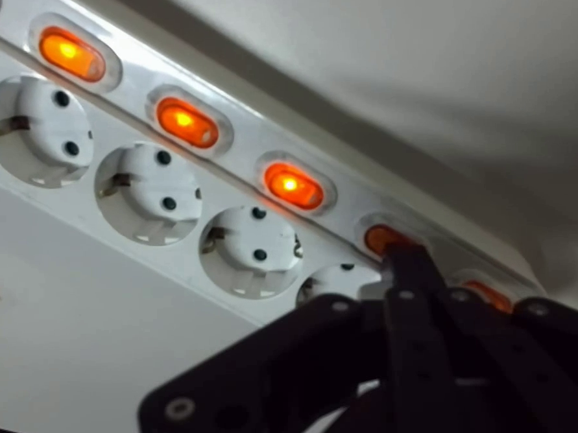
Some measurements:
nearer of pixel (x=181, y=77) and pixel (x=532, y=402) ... pixel (x=532, y=402)
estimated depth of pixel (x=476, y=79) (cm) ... 17.6
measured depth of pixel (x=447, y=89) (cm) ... 17.9
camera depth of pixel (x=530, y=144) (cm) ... 18.3
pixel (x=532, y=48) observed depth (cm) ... 16.9
